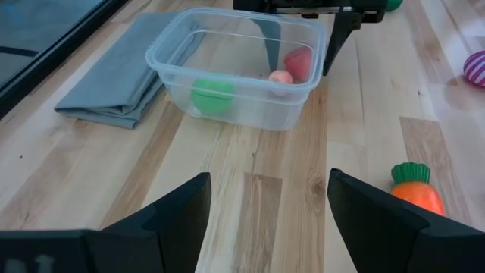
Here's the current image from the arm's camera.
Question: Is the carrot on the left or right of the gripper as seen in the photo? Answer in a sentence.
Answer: Relative to my fingers, the carrot is on my right.

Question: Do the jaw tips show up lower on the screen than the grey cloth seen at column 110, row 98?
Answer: Yes.

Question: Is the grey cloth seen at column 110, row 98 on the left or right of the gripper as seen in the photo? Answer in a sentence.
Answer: Relative to my fingers, the grey cloth seen at column 110, row 98 is on my left.

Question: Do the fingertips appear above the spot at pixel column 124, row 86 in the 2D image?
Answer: No.

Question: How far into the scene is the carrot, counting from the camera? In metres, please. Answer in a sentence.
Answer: The distance from the camera to the carrot is 0.211 metres.

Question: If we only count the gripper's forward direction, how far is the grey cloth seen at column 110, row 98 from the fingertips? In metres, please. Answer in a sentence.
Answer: Along where the gripper points, the separation between its tips and the grey cloth seen at column 110, row 98 is 0.200 metres.

